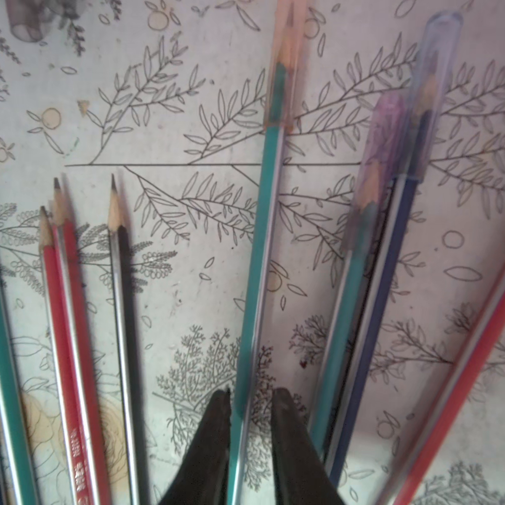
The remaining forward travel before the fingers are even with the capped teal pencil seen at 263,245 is 2.9 cm.
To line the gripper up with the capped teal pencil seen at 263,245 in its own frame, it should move 0.4 cm to the right and 4.4 cm up.
